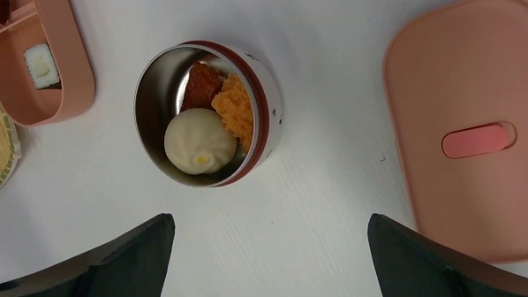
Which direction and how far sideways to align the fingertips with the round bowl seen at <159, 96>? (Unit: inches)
3.7 inches left, more or less.
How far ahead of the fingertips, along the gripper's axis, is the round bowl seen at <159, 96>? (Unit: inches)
About 6.1 inches.
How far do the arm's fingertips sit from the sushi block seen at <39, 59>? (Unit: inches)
13.0 inches away.
